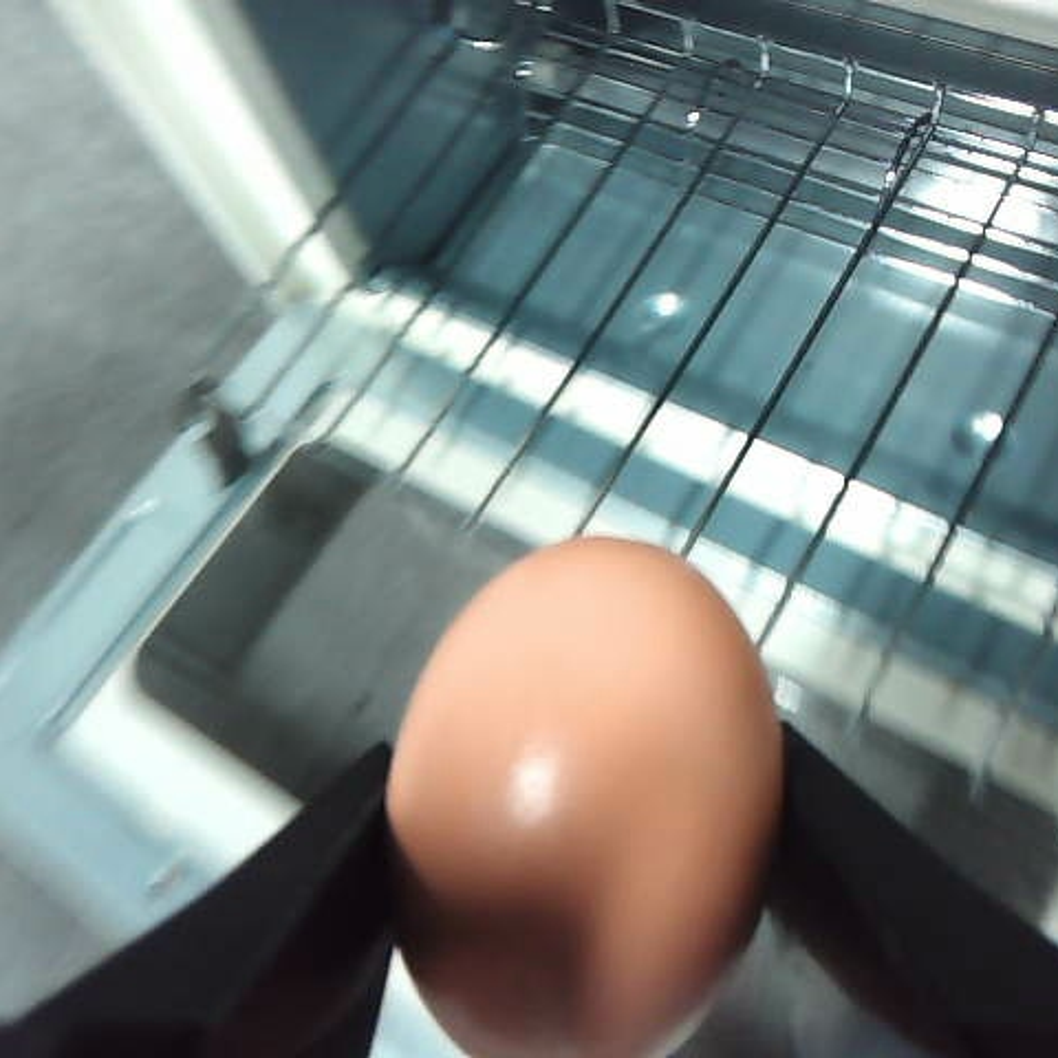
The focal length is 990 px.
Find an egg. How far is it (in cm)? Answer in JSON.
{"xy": [587, 770], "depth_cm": 9.1}
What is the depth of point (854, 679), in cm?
25.8
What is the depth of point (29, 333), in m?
0.38
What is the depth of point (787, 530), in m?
0.25
